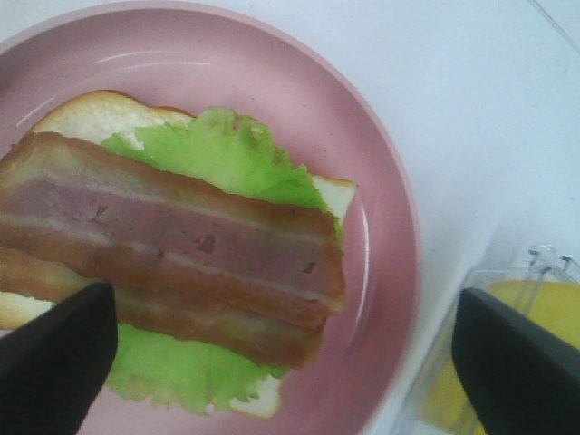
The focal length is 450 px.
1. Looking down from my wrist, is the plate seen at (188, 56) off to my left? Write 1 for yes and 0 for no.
1
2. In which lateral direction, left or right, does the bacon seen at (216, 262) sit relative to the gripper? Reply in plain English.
Measured against the claw, the bacon seen at (216, 262) lies left.
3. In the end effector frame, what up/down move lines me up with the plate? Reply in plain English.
In the wrist camera image, the vertical offset of the plate from the gripper's pointing line is 6.0 cm up.
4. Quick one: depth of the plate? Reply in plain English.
Seen from the camera, the plate lies at a depth of 19.6 cm.
